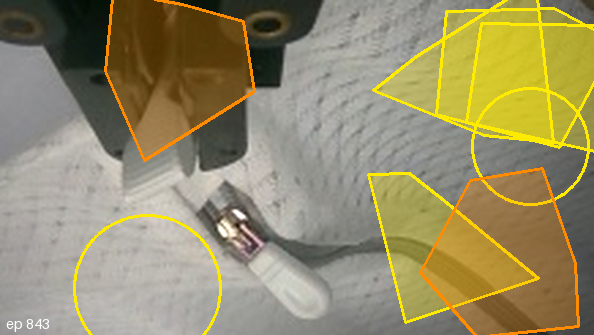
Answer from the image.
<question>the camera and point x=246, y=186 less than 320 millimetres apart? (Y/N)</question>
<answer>Y</answer>
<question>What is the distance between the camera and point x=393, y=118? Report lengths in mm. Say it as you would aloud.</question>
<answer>One hundred eighty-eight millimetres</answer>
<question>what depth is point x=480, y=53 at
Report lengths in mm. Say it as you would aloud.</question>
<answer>One hundred seventy-one millimetres</answer>
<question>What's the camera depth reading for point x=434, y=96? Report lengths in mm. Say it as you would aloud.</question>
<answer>One hundred eighty-three millimetres</answer>
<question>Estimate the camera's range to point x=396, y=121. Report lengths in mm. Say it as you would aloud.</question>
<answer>One hundred eighty-eight millimetres</answer>
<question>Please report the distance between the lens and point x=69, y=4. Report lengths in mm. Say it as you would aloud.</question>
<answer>Sixty-eight millimetres</answer>
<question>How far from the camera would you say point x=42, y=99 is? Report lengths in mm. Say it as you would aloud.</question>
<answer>One hundred seventy-four millimetres</answer>
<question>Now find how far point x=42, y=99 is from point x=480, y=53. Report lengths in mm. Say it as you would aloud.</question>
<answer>One hundred twenty-nine millimetres</answer>
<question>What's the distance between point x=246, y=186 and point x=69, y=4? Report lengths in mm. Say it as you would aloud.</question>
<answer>One hundred twelve millimetres</answer>
